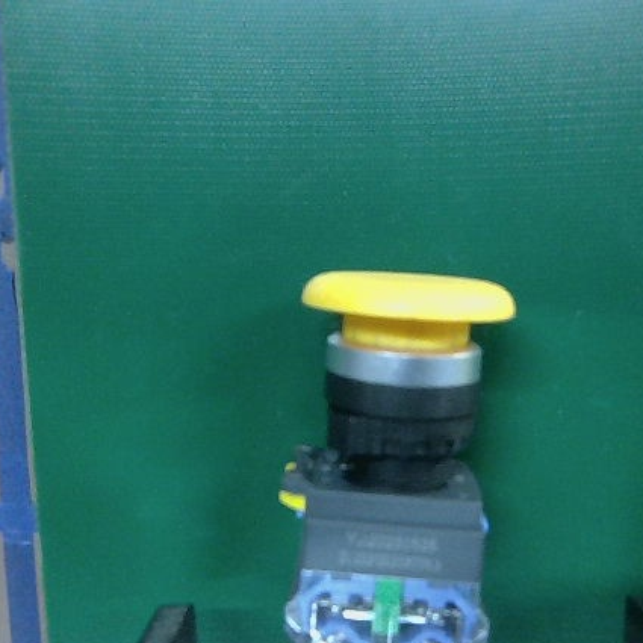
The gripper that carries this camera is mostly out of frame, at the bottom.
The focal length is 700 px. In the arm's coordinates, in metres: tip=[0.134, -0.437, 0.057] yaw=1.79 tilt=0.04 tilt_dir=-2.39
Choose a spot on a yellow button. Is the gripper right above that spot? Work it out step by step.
Yellow button: pixel (397, 454)
Where the gripper would land: (405, 616)
Error right in the image ≈ -0.003 m
Error up in the image ≈ 0.046 m
Image right, in the arm's axes = (cos(yaw), sin(yaw)) = (cos(1.79), sin(1.79)) = (-0.217, 0.976)
Image up, in the arm's axes = (-sin(yaw), cos(yaw)) = (-0.976, -0.217)
Move = error right × image right + error up × image up = -0.003 × (-0.217, 0.976) + 0.046 × (-0.976, -0.217) = (-0.044, -0.013) m
Target = tip + move = (0.134, -0.437) + (-0.044, -0.013) = (0.090, -0.450) m
Distance to move = √((-0.044)² + (-0.013)²) = 0.046 m
Lined up (within 0.02 m)? 0.046 ≥ 0.02, so no
